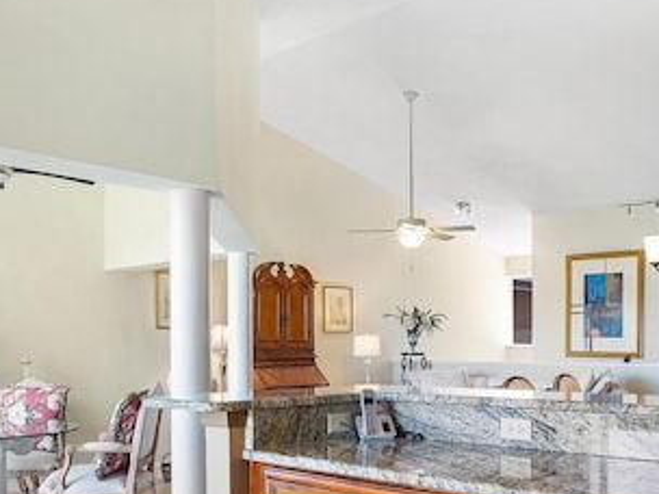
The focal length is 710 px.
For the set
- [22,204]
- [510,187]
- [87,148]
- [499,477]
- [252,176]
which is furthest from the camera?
[510,187]

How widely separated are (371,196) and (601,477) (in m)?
7.66

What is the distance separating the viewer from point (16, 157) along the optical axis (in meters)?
2.98

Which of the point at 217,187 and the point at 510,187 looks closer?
the point at 217,187

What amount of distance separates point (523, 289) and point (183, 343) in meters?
8.93

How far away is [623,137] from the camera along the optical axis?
21.7ft

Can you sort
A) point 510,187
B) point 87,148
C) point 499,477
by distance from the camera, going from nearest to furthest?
1. point 499,477
2. point 87,148
3. point 510,187

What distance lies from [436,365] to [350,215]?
231 cm

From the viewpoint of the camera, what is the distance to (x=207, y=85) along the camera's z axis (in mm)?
3661

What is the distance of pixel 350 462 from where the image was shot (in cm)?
207

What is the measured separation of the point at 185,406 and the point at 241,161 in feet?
7.66

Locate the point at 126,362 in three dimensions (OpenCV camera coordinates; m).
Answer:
(-2.04, 1.19, 7.19)

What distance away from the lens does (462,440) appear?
2.50 meters

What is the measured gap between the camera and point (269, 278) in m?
6.42

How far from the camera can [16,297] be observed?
21.5ft

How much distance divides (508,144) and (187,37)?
4393 millimetres

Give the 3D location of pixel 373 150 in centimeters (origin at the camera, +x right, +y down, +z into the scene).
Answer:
(52, -106, 833)

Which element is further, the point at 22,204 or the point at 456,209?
the point at 456,209

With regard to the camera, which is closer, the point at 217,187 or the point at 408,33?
the point at 217,187

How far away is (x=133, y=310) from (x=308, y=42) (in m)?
3.27

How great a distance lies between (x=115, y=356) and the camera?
713 centimetres

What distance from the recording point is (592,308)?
8179 millimetres

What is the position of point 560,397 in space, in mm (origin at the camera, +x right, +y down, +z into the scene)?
(808, 527, 2394)
